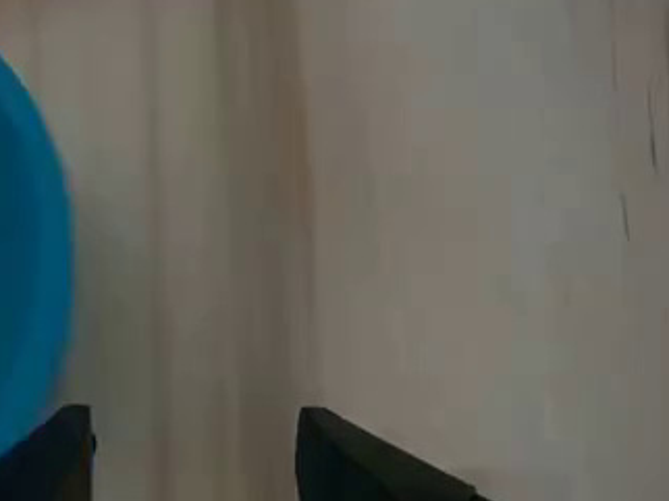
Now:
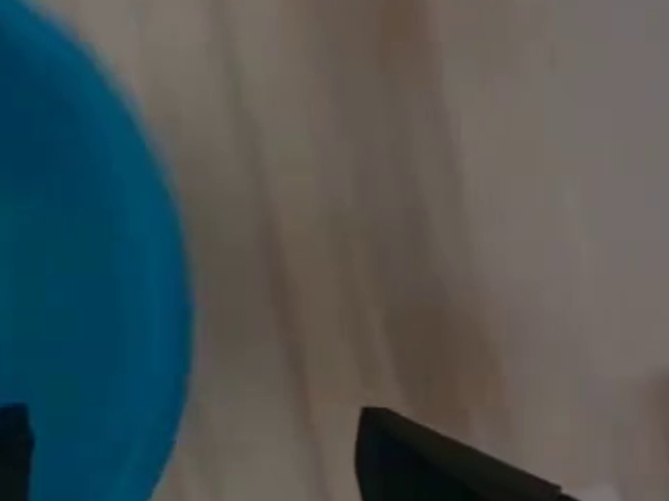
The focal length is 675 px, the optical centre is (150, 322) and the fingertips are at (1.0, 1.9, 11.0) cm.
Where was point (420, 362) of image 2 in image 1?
[263, 464]
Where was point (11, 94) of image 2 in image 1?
out of view
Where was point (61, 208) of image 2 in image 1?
out of view
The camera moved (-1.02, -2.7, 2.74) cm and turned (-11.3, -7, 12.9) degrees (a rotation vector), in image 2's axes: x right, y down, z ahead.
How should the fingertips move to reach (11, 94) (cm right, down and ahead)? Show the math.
Same point in image 1: out of view, so can't triangulate
Depth by eye ≈ 15.5 cm
Right of the camera = (x - centre x) * depth / focal length = (11 - 150) * 15.5 / 675 = -3.2 cm
Down from the camera = (y - centre y) * depth / focal length = (94 - 322) * 15.5 / 675 = -5.2 cm
Offset = (right, down, depth) - fingertips = (-3.2, -5.2, 15.5) - (1.0, 1.9, 11.0) = (-4.2, -7.1, 4.5) cm
Between the fingers? no
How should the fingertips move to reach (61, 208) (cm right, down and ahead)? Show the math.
Same point in image 1: out of view, so can't triangulate
Depth by eye ≈ 18.1 cm
Right of the camera = (x - centre x) * depth / focal length = (61 - 150) * 18.1 / 675 = -2.4 cm
Down from the camera = (y - centre y) * depth / focal length = (208 - 322) * 18.1 / 675 = -3.1 cm
Offset = (right, down, depth) - fingertips = (-2.4, -3.1, 18.1) - (1.0, 1.9, 11.0) = (-3.4, -5.0, 7.1) cm
Between the fingers? no
